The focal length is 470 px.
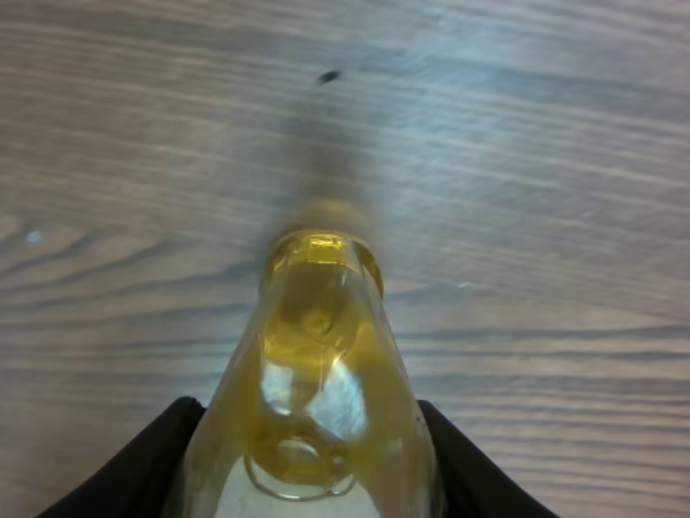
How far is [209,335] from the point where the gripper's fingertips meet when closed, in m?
0.128

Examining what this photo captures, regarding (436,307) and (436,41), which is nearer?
(436,41)

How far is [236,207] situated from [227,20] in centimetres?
7.6

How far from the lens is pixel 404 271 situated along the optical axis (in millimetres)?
205

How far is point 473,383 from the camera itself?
216 mm

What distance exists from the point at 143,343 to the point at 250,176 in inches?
3.68

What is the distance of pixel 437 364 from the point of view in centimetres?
21.4

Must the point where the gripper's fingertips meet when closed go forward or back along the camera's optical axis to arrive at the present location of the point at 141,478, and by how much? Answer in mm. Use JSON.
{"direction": "back", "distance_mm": 34}

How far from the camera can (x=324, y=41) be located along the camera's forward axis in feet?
0.613

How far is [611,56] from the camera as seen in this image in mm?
189

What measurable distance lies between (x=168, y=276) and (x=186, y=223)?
0.085ft

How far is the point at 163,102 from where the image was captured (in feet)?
0.624

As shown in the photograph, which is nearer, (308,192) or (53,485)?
(308,192)

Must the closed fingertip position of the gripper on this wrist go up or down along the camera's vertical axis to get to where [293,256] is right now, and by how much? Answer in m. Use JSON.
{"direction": "up", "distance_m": 0.035}

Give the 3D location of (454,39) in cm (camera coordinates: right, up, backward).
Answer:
(4.3, 8.6, -18.7)

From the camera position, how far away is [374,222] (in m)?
0.201

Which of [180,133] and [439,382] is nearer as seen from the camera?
[180,133]

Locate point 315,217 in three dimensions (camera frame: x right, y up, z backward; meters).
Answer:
(-0.013, 0.018, -0.200)

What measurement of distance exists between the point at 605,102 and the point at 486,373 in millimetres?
121

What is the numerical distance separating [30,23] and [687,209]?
11.10 inches

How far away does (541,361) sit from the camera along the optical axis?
214 mm

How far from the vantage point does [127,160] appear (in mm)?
194

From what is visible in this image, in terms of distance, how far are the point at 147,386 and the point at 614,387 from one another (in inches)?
8.40

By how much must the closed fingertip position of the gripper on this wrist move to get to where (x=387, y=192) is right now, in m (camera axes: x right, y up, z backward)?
(0.027, 0.062, -0.104)

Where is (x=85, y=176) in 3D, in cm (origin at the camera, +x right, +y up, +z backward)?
(-11.4, 3.6, -19.5)
